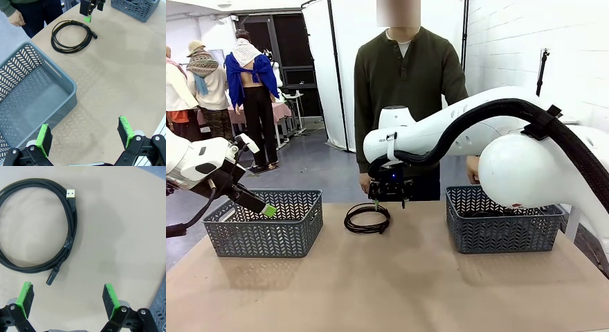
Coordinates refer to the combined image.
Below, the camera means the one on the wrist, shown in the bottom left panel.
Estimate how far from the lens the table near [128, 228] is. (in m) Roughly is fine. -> roughly 0.20 meters
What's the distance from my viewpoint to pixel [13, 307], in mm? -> roughly 80 millimeters
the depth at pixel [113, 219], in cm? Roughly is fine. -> roughly 20 centimeters
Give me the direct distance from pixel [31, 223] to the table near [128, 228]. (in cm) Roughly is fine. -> roughly 16 centimeters
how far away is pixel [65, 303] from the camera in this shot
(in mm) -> roughly 242 millimeters
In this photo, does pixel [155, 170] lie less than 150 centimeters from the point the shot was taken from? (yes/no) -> yes
